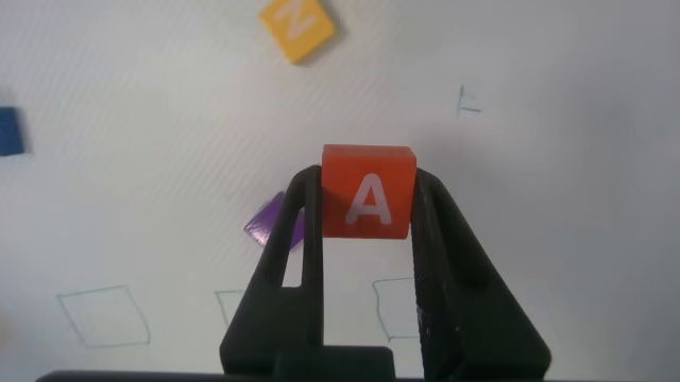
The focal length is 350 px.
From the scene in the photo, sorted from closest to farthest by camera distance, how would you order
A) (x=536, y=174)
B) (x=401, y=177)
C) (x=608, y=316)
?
1. (x=401, y=177)
2. (x=536, y=174)
3. (x=608, y=316)

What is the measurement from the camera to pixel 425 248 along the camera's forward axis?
96mm

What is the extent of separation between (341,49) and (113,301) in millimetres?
239

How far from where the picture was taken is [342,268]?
23.2 cm

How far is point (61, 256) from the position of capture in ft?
0.800

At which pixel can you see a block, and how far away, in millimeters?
(368,205), 115 millimeters

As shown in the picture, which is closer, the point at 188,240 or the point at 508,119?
the point at 508,119

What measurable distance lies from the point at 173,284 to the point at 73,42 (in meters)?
0.164

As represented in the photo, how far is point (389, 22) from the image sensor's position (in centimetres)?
18.8

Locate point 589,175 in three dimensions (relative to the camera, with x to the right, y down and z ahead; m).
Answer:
(0.150, -0.012, 0.204)

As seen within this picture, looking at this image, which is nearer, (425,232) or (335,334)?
(425,232)

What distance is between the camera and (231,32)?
19.4 centimetres

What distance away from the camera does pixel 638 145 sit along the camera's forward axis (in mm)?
197

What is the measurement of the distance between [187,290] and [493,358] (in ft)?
0.752

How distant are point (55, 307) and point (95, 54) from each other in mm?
189

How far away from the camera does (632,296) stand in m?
0.223

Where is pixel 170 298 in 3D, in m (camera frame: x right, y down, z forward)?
(-0.120, 0.075, 0.247)

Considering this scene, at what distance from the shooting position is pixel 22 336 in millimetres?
267
